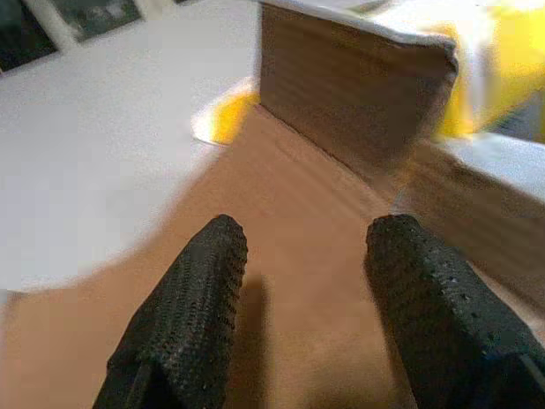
Query: Which has the larger distance to the camera, the surface at (361, 25) or the surface at (288, 244)?
Result: surface at (288, 244)
Query: How long would a straight line from the surface at (361, 25) to the yellow carton at (496, 71) be in millimetres?
Result: 41
Query: If you measured straight from the surface at (541, 309) to the surface at (425, 243) with a ruler, what would you get in millimetres?
Result: 33
Query: Which is the more distant of the surface at (302, 108) and the surface at (541, 309)?
Result: surface at (302, 108)
Query: Depth estimate for the yellow carton at (496, 71), please. [millimetres]
Result: 99
Query: Give me the range from the camera to the surface at (435, 121). [millimetres]
Result: 99
Query: Is the surface at (461, 29) more than 200 mm from where the picture was taken?
Result: No
